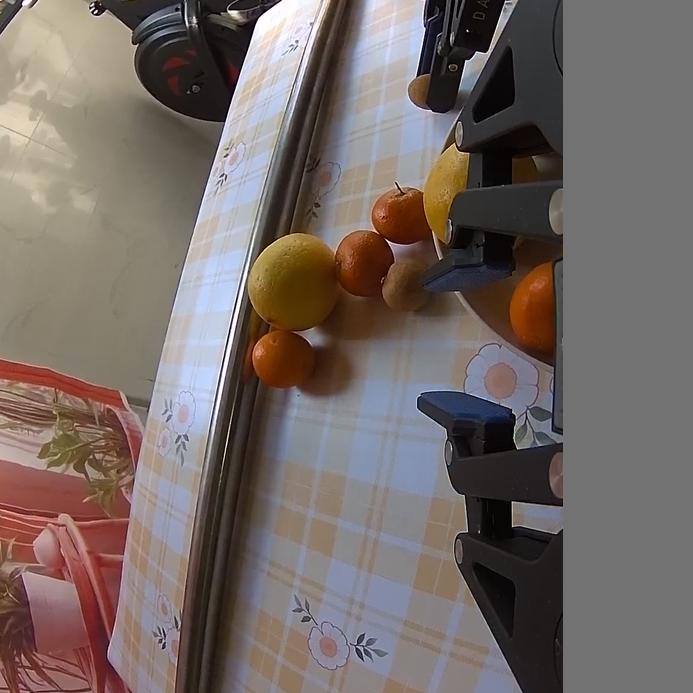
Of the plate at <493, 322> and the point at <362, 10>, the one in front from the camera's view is the plate at <493, 322>.
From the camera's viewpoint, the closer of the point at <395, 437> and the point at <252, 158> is the point at <395, 437>.
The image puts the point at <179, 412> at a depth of 39.1 centimeters.
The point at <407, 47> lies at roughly 29.6 centimeters from the camera.
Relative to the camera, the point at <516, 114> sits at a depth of 6.3 centimeters.
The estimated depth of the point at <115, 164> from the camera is 133.0 centimeters.
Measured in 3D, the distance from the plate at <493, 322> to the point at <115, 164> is 144.9 centimeters.
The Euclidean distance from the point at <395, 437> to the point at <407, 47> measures 30.3 centimeters.
